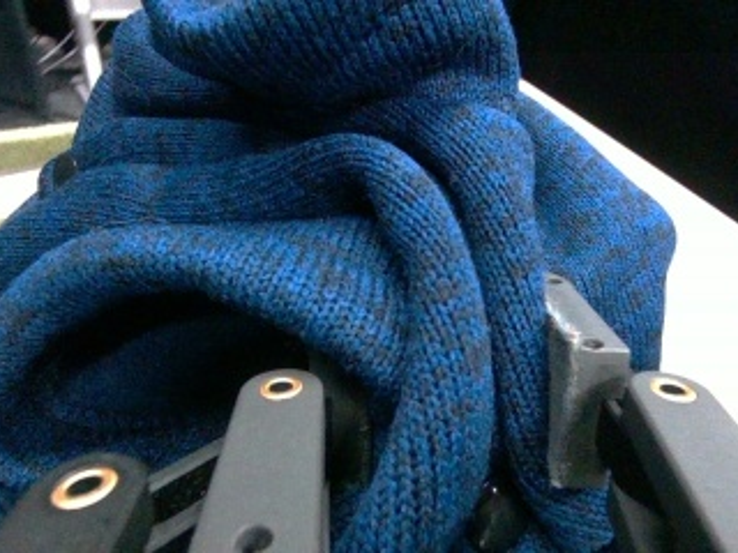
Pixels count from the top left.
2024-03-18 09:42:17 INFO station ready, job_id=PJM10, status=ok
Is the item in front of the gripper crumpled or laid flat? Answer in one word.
Crumpled

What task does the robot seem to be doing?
Gripping a piece of cloth

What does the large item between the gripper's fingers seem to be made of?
Knitted fabric

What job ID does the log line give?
PJM10

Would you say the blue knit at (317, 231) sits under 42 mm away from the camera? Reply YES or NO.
NO

